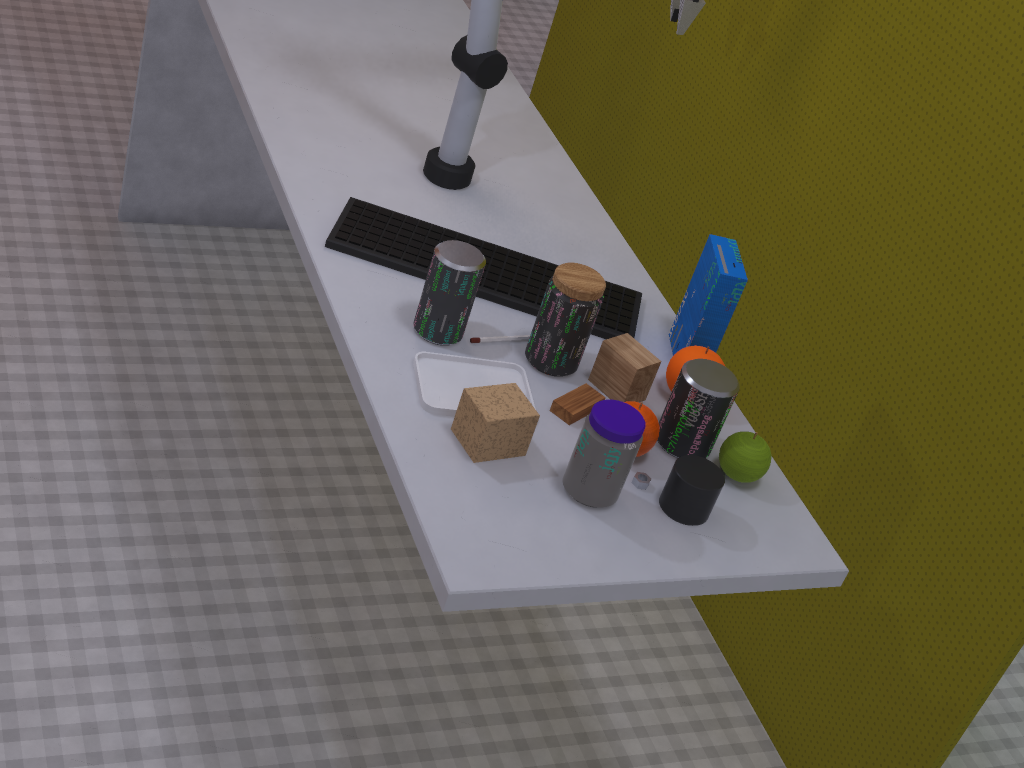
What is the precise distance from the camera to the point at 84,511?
2495 millimetres

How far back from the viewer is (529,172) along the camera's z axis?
2.366 m

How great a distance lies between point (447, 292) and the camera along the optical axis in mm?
1872

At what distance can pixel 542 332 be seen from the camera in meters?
1.906

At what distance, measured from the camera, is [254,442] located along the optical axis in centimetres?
274.9

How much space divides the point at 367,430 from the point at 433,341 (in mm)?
977

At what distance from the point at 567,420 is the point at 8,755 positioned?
921mm

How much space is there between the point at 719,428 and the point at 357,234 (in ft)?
1.853

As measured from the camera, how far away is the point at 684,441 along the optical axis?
1849 mm

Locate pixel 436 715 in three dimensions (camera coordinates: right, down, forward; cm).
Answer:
(-11.7, 51.5, 235.3)

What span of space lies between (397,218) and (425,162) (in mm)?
181

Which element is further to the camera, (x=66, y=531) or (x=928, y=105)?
(x=66, y=531)

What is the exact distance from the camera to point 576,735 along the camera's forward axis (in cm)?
239.9

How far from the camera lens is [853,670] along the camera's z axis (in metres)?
2.312

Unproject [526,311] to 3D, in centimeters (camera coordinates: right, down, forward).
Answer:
(2.0, -9.7, 203.5)

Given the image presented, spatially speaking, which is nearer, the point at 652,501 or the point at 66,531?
the point at 652,501
